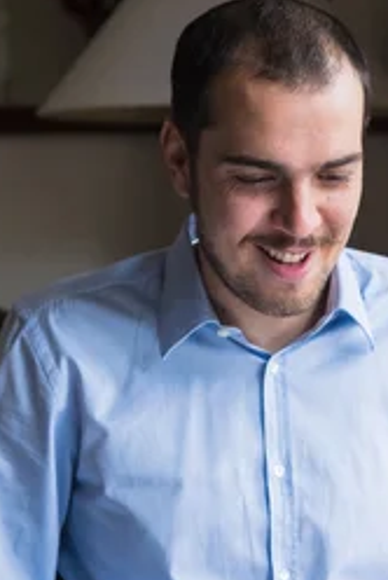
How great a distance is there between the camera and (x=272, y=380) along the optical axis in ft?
5.93

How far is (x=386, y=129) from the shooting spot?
9.70ft

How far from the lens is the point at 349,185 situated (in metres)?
1.73

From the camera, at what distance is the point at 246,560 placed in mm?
1774

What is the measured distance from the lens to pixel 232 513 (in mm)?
1774

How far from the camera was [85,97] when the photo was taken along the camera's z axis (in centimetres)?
276

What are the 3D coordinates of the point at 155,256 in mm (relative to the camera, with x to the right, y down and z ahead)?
(-37, -32, 1903)

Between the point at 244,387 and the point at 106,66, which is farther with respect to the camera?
the point at 106,66

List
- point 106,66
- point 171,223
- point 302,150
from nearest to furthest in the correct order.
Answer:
point 302,150 → point 106,66 → point 171,223

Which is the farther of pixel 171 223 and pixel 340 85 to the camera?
pixel 171 223

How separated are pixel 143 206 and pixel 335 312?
59.6 inches

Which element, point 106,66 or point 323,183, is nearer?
point 323,183

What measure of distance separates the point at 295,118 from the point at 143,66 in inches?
40.7

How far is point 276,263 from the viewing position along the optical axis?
1741 mm

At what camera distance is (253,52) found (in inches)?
67.4

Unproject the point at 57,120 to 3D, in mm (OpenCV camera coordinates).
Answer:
(-211, -261, 3117)

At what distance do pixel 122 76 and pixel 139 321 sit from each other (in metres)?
0.94

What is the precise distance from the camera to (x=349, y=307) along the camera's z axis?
1.82 meters

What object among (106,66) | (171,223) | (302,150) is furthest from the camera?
(171,223)

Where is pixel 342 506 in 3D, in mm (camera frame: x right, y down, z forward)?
(134, 195, 1791)

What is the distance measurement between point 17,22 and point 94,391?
456 centimetres

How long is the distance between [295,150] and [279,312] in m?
0.16

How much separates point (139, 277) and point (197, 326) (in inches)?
4.1
